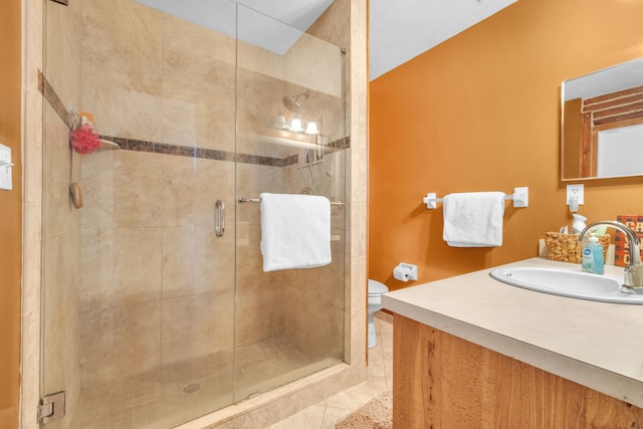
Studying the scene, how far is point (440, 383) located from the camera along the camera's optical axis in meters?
0.64

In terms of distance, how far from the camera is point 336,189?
1.59 meters

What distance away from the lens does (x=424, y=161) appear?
2072 millimetres

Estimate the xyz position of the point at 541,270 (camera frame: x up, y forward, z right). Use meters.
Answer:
(-0.22, 1.05, 0.85)

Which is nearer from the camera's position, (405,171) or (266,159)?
(266,159)

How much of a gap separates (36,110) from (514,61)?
87.4 inches

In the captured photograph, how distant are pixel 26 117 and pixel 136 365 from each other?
4.63 feet

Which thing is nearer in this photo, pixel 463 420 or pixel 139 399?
pixel 463 420

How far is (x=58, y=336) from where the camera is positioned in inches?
42.5

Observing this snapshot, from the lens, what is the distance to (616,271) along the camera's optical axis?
101 centimetres

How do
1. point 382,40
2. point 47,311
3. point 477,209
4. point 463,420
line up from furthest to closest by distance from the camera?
point 382,40 → point 477,209 → point 47,311 → point 463,420

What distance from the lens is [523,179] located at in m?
1.55

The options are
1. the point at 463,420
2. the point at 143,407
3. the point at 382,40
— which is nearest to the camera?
the point at 463,420

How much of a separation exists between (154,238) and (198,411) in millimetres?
985

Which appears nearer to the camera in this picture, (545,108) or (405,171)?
(545,108)

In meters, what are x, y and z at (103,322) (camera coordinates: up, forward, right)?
(-0.60, 1.52, -1.21)

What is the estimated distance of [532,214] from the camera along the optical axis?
1510 mm

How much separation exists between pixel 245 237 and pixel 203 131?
0.75 meters

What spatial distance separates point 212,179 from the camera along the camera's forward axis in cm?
176

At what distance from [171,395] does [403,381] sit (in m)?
1.23

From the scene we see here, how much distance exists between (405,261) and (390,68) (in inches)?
63.7

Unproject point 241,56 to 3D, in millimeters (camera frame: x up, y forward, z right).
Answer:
(941, 1623, -476)

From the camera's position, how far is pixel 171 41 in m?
1.67
